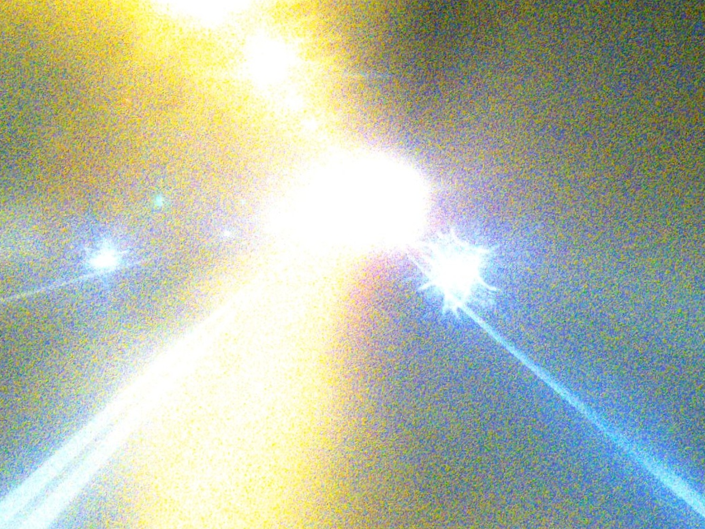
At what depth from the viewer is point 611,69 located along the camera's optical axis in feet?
47.5

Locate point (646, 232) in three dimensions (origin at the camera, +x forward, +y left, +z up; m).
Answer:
(13.17, -3.52, 0.37)

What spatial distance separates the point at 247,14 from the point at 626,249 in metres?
10.9

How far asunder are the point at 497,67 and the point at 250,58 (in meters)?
7.48

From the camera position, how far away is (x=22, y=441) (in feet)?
22.2

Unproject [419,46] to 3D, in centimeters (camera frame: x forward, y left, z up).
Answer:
(2625, -162, 498)

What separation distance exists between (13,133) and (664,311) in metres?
17.1

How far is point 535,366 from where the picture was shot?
10.7 meters

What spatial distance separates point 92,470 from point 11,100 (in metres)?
19.7

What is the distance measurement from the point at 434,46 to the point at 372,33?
268 centimetres

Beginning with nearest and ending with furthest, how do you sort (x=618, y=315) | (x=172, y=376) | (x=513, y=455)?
1. (x=513, y=455)
2. (x=172, y=376)
3. (x=618, y=315)

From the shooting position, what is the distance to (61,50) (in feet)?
80.1

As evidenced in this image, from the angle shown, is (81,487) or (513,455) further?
(513,455)

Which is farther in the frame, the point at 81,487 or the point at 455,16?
the point at 455,16

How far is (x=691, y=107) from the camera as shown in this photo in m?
11.5

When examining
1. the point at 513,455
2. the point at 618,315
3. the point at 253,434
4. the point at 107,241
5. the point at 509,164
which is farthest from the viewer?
the point at 107,241

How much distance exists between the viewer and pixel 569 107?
673 inches

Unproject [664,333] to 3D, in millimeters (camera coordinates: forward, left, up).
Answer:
(11925, -3364, -705)

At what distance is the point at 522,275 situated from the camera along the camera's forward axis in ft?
70.4

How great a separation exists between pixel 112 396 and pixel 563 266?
10.9 m

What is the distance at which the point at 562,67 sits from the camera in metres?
17.5

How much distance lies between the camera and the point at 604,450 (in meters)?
7.19

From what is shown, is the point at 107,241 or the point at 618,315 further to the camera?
the point at 107,241
